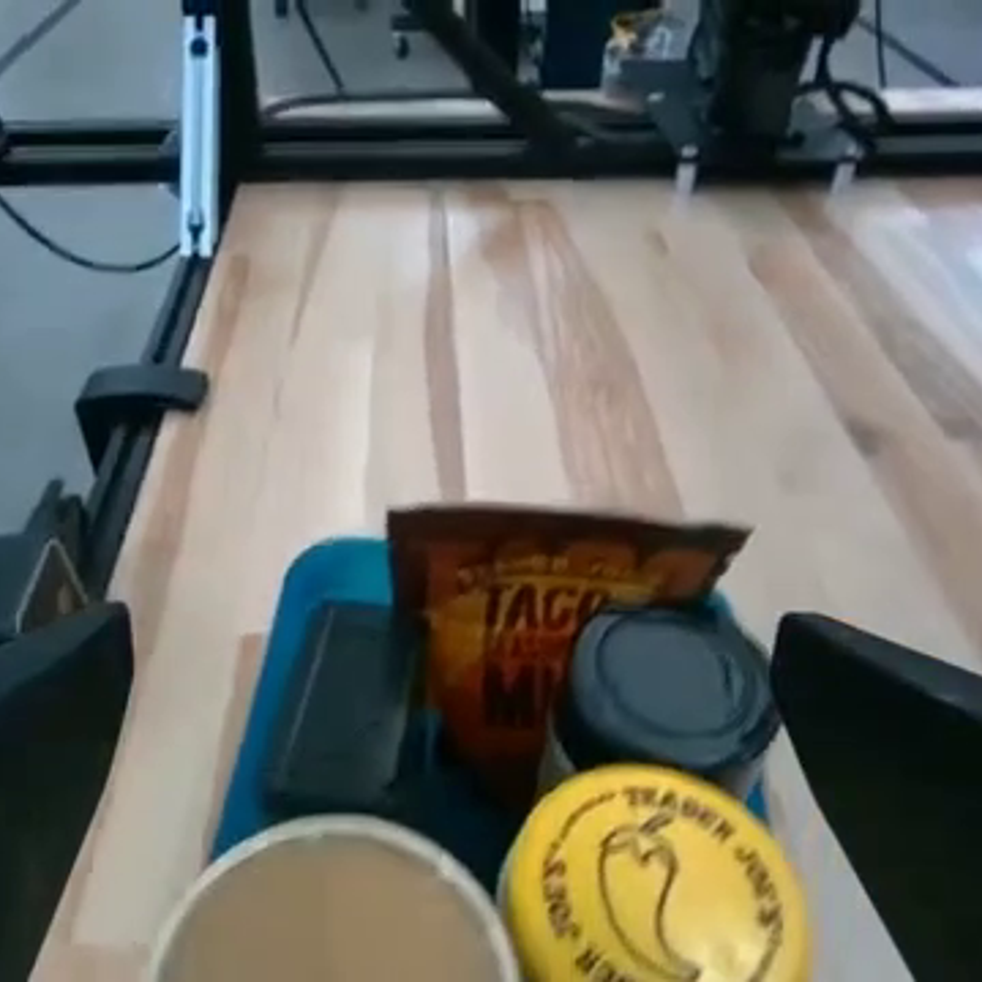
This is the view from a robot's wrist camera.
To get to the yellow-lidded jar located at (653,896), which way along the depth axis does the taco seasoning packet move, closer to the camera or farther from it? Closer
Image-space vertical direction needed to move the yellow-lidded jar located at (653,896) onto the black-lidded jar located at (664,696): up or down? Up
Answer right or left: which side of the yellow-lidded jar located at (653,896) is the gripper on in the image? Left
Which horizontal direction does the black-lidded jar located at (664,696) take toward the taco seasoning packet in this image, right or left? Left
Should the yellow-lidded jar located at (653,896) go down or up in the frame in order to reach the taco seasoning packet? Up
